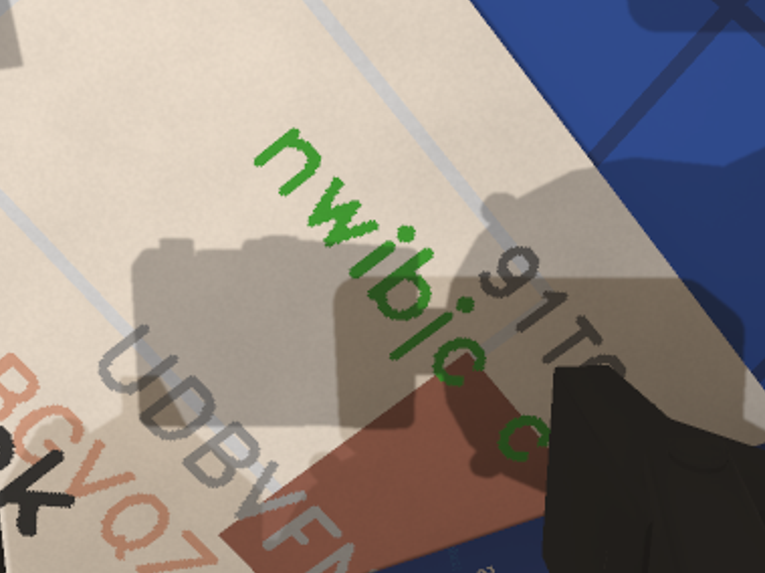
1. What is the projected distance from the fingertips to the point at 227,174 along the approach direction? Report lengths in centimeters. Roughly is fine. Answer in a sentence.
The remaining forward travel before the fingers are even with the point at 227,174 is 5 cm.
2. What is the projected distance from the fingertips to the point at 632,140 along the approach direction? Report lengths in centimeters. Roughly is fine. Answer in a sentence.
The remaining forward travel before the fingers are even with the point at 632,140 is 5 cm.
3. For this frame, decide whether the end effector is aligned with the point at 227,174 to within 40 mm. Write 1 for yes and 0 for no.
1
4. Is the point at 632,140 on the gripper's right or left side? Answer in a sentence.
To center on the point at 632,140, the arm must translate right.
